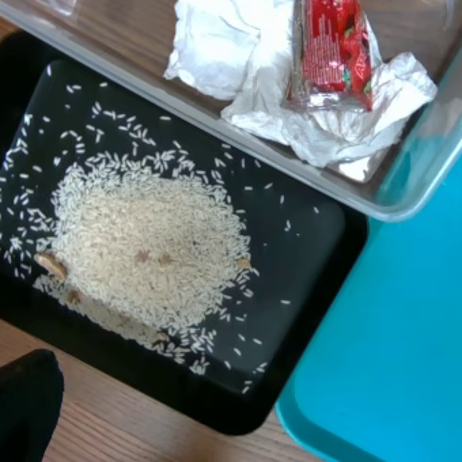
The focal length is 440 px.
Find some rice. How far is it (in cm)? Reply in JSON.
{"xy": [146, 245], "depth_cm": 32.7}
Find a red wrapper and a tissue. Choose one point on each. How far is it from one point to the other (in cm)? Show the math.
Red wrapper: pixel (330, 41), depth ≈ 26.5 cm
Tissue: pixel (245, 55), depth ≈ 30.2 cm
Difference across the image ≈ 5.4 cm
Depth difference = 30.2 − 26.5 = 3.7 cm
Straight-line distance = √(difference across the image² + depth difference²) = √(5.4² + 3.7²) = 6.5 cm
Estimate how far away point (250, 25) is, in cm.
29.8
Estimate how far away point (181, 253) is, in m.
0.33
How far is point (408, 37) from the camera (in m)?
0.31
